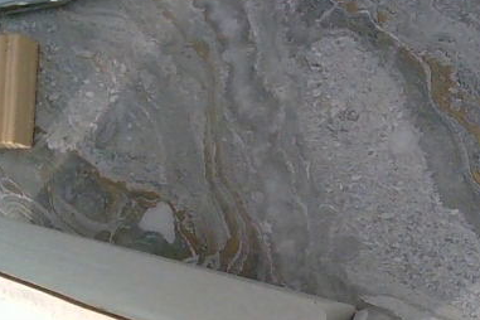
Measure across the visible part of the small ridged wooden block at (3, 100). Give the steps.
Actual size ≈ 6.2 cm
Edges: (1, 147), (8, 34)
Size in pixels = √((8 − 1)² + (147 − 34)²) = 113 px
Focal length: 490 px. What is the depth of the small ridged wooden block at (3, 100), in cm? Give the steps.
Distance from the camera = focal length × actual size ÷ size in pixels = 490 × 6.2 ÷ 113 = 26.9 cm
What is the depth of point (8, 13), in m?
0.278
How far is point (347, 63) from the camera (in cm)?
23.6
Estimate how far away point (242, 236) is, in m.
0.242
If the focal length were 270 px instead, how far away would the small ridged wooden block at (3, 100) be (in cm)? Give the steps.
Distance from the camera = focal length × actual size ÷ size in pixels = 270 × 6.2 ÷ 113 = 14.8 cm
